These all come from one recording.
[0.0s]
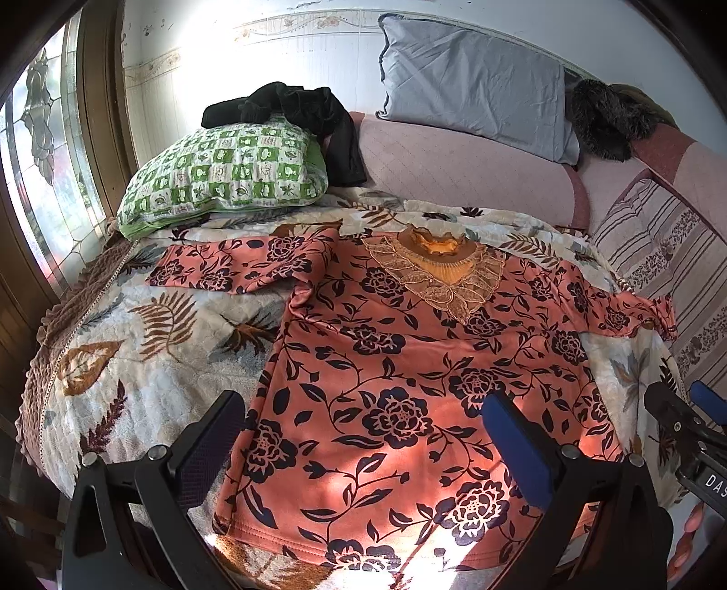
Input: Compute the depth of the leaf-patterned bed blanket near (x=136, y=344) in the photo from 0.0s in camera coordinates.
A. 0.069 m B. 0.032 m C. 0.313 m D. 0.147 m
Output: C.
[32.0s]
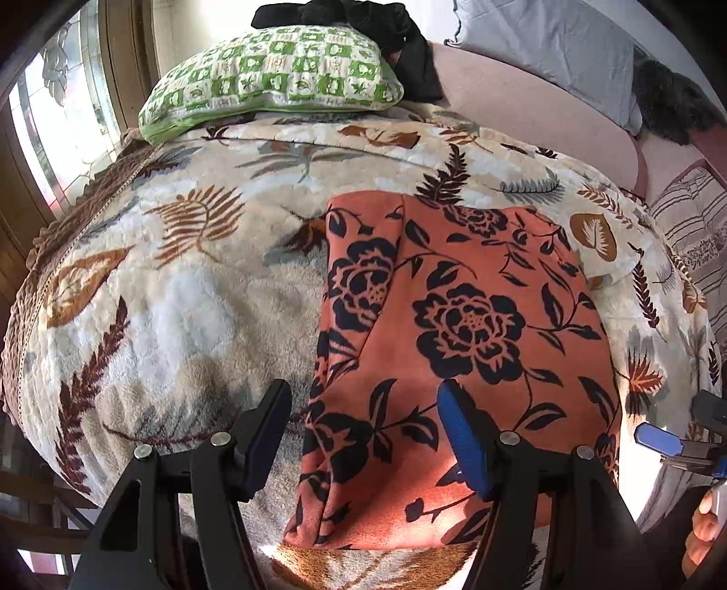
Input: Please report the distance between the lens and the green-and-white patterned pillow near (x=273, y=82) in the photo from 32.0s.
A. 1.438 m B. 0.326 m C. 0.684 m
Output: B.
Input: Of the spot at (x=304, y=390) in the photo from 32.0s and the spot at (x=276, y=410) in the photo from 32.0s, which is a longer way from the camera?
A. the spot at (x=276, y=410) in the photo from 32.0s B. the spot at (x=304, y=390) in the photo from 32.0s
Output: B.
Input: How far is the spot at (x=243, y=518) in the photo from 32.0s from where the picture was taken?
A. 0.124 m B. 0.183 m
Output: A.
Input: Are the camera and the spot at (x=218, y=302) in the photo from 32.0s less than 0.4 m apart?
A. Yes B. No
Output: A.
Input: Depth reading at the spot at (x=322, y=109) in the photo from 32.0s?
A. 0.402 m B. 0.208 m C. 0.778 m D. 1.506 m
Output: A.
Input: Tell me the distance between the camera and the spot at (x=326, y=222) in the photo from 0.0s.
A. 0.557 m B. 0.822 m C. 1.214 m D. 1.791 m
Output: A.
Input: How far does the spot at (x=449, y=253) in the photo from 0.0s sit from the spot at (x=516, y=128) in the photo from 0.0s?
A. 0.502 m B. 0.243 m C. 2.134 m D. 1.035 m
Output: A.
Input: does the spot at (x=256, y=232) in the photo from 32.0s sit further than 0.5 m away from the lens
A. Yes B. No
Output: B.
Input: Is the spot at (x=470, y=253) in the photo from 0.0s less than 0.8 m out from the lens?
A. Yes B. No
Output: A.
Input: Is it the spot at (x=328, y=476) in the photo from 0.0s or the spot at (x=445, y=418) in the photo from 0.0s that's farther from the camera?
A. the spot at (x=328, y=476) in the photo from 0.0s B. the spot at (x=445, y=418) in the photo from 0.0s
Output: B.
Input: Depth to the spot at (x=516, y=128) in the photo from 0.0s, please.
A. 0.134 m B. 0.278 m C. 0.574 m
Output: C.
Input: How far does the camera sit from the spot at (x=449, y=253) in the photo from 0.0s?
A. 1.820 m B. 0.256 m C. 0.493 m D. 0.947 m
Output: C.
